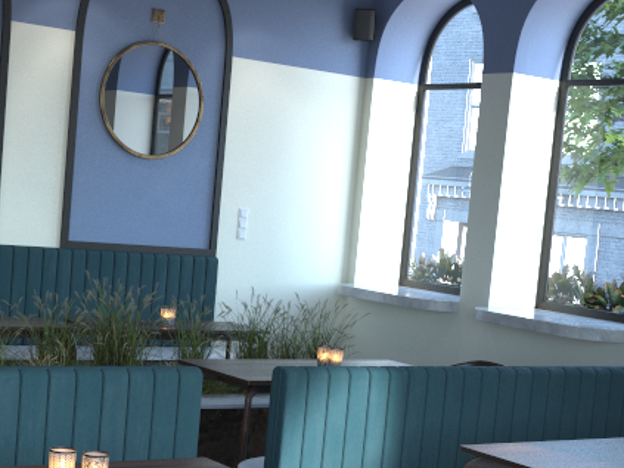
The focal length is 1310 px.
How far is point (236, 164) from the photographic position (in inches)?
401

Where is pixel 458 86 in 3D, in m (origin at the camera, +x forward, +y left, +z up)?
(10.63, -1.17, 1.18)

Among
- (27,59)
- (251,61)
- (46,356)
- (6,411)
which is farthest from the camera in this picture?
(251,61)

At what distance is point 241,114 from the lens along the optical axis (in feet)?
33.4

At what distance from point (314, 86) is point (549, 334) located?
115 inches

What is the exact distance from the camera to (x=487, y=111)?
9.63 meters

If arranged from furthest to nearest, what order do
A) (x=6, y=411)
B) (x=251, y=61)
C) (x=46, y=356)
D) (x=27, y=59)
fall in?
1. (x=251, y=61)
2. (x=27, y=59)
3. (x=46, y=356)
4. (x=6, y=411)

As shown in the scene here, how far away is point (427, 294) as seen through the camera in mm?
10238

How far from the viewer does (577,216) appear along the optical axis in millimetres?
9510

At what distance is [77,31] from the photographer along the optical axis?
932 cm

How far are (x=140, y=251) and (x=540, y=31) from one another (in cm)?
331

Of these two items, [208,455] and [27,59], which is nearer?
[208,455]

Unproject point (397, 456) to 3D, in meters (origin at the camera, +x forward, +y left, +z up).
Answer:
(5.76, -0.38, -0.99)

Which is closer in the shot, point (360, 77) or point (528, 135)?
point (528, 135)

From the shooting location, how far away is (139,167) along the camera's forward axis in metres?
9.70

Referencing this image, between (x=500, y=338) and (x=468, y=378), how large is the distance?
344 centimetres

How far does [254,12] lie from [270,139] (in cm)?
98

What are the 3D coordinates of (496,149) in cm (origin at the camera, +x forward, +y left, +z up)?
(953, -133, 60)

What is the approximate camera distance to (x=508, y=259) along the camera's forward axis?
9564mm

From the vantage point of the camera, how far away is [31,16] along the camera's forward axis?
30.0 feet

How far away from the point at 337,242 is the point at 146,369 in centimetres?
585

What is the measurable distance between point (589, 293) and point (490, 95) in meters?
1.60
